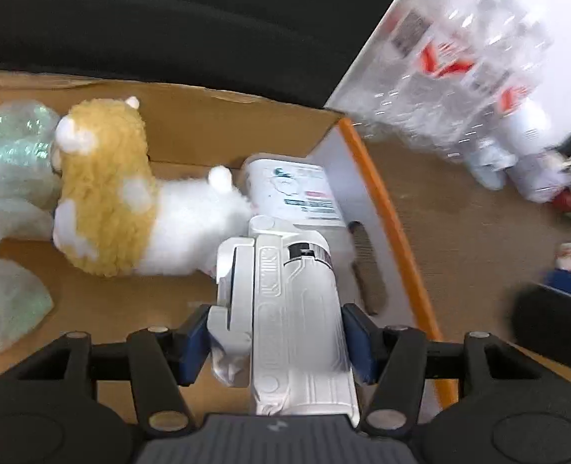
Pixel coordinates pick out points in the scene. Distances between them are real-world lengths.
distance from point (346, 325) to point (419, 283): 93 mm
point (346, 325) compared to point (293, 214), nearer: point (346, 325)
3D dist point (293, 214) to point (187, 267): 74 mm
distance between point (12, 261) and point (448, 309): 332 mm
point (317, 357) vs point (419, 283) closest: point (317, 357)
